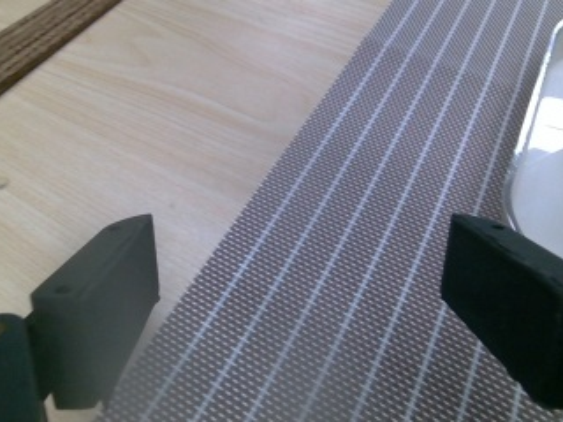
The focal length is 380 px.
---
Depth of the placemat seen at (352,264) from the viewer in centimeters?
13.3
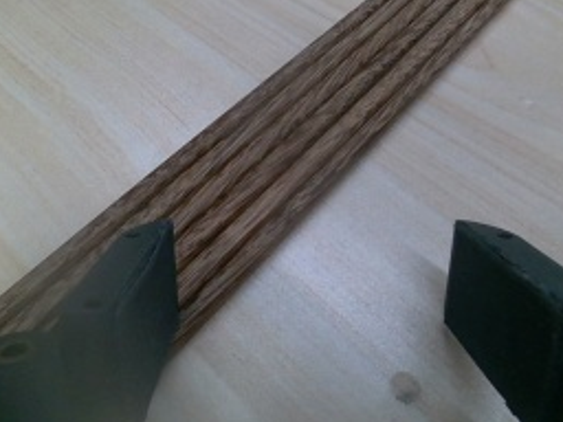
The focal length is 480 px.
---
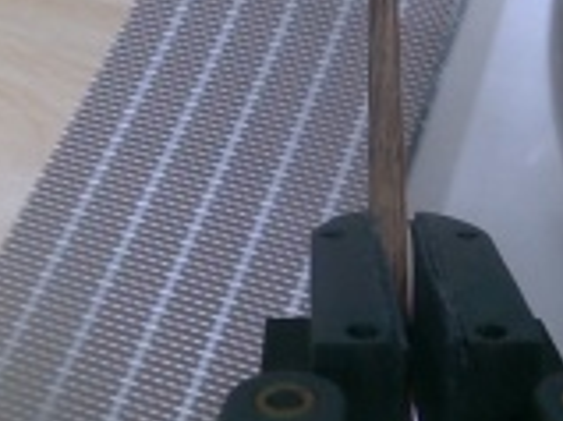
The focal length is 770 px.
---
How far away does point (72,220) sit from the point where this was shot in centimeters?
16.7
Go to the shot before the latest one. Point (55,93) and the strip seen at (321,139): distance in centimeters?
8.4
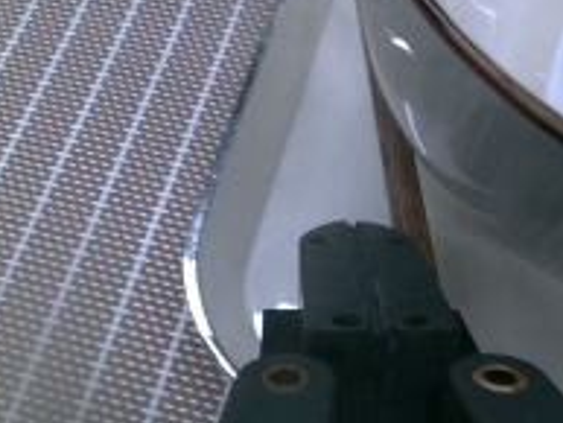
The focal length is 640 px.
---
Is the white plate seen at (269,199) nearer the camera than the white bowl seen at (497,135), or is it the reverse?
white bowl
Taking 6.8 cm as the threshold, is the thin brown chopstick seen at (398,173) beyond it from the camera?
Yes.
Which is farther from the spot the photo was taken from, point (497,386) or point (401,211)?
point (401,211)
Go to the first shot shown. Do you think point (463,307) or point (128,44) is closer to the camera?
point (463,307)
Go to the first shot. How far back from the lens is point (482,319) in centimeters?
8.3
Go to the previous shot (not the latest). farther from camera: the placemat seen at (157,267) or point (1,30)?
point (1,30)
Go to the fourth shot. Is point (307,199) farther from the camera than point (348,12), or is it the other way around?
point (348,12)
